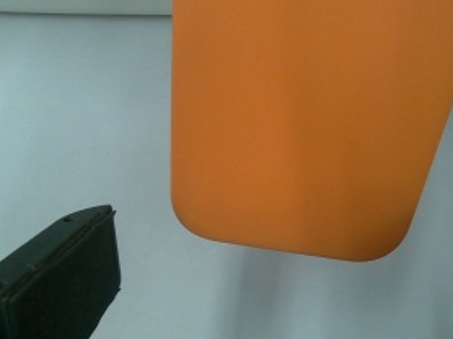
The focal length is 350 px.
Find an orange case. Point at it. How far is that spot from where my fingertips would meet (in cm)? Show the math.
Where the fingertips would meet: at (285, 215), depth ≈ 11.2 cm
Orange case: at (316, 80), depth ≈ 9.2 cm
Forward = object depth - fingertip depth = 9.2 - 11.2 = -2.0 cm
Right of the fingertips ≈ 0.7 cm
Down from the fingertips ≈ -3.7 cm
Straight-line distance = √(forward² + right² + down²) = √((-2.0)² + 0.7² + (-3.7)²) = 4.3 cm
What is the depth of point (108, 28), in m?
0.247
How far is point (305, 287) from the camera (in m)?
0.168
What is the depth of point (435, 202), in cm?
18.0
